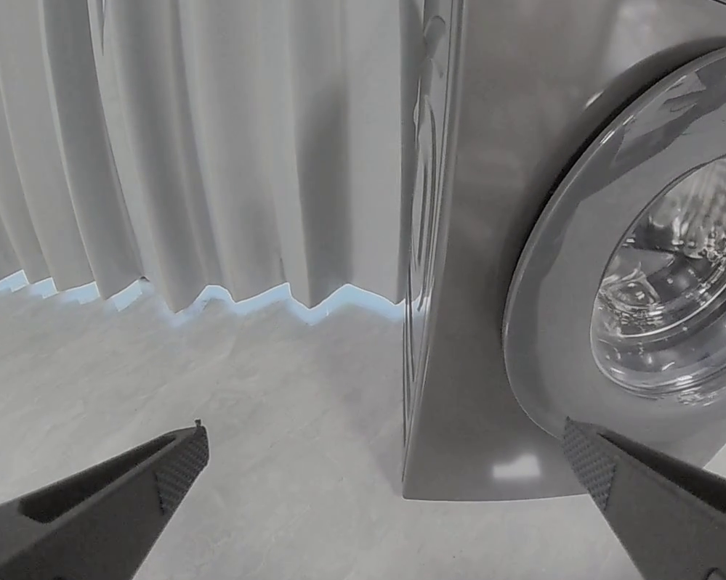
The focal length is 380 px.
Is the spot at 207,101 less than 2 m out from the lens?
a: No
b: Yes
=> b
Is the spot at 592,162 less than 0.096 m out from the lens?
a: No
b: Yes
=> a
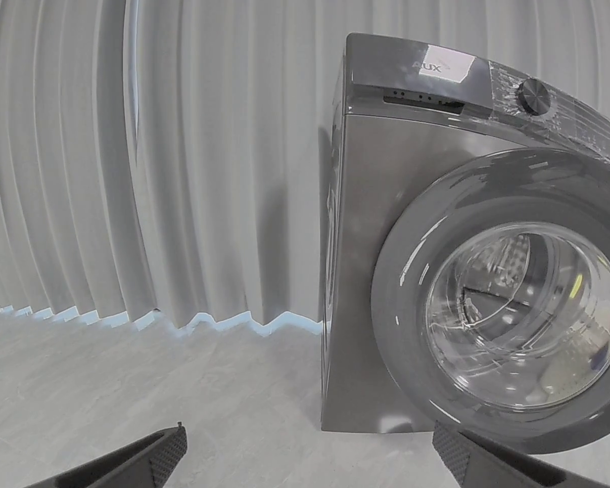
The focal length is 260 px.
Is the spot at 377,136 less than 0.17 m out from the lens?
a: Yes
b: No
=> b
Is the spot at 136,147 less than 0.5 m out from the lens?
a: No
b: Yes
=> a
